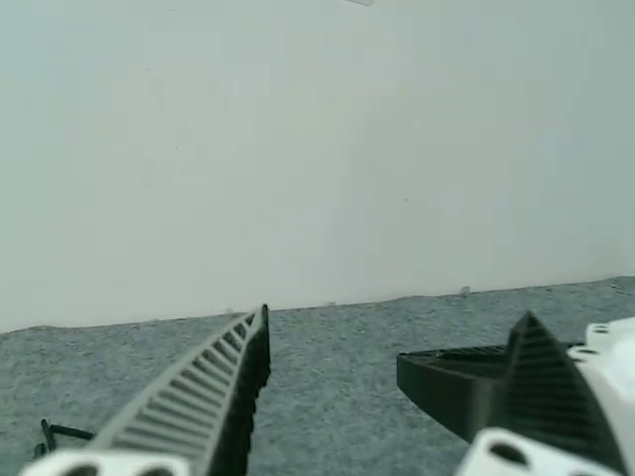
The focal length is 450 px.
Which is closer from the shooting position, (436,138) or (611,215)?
(436,138)

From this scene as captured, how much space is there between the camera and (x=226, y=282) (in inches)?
19.30

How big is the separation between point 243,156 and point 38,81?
178 millimetres

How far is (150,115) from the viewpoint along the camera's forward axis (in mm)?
401

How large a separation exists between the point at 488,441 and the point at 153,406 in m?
0.060

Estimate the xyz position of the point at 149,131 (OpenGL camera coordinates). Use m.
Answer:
(-0.152, 0.098, -0.406)

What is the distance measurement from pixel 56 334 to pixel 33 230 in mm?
104

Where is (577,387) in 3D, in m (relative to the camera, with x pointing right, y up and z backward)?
(0.051, -0.029, -0.088)

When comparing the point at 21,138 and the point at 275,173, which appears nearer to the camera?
the point at 21,138

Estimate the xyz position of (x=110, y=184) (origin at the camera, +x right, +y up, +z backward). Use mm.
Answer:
(-189, 50, -412)

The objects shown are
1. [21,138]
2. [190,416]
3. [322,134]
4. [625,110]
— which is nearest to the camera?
[190,416]

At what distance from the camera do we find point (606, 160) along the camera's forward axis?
1.924 ft

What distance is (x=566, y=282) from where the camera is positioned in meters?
0.649

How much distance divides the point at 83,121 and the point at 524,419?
0.406m

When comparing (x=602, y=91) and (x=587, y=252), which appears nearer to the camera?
(x=602, y=91)

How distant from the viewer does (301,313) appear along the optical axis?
1.556 feet

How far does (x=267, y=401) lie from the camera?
34.5 centimetres

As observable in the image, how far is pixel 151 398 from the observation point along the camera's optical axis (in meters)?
0.087

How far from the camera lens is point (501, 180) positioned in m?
0.544

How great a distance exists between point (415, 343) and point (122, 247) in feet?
0.973

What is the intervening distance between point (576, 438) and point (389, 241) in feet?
1.501

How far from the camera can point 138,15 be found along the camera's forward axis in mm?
369

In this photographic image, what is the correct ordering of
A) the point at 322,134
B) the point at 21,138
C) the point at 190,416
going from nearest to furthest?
the point at 190,416 < the point at 21,138 < the point at 322,134
